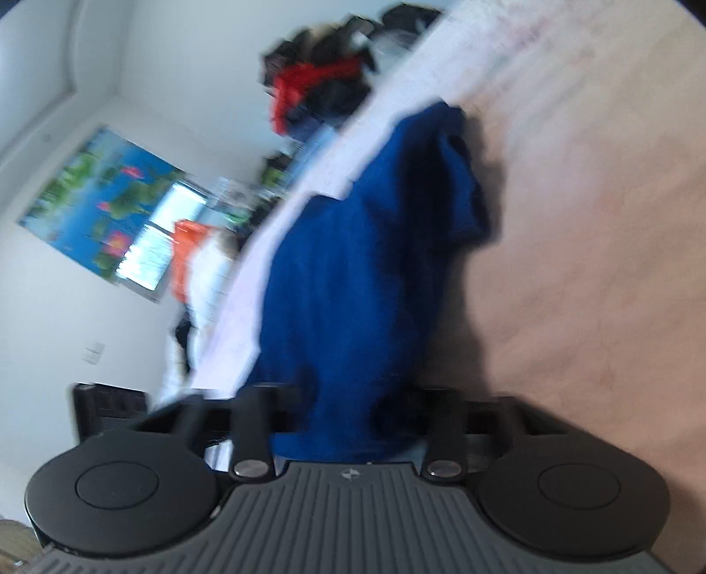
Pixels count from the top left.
(1) is point 446,421 further away than 20 cm from cam
Write 1 for yes and 0 for no.
Solution: 0
(2) is point 127,372 further away than 90 cm from cam
Write 1 for yes and 0 for no.
Solution: 1
(3) is point 430,205 further away than 43 cm from cam
Write 1 for yes and 0 for no.
Solution: 0
(4) is point 556,140 further away than 9 cm from cam
Write 1 for yes and 0 for no.
Solution: 1
(5) is point 160,390 further away than 100 cm from cam
Write 1 for yes and 0 for no.
Solution: 1
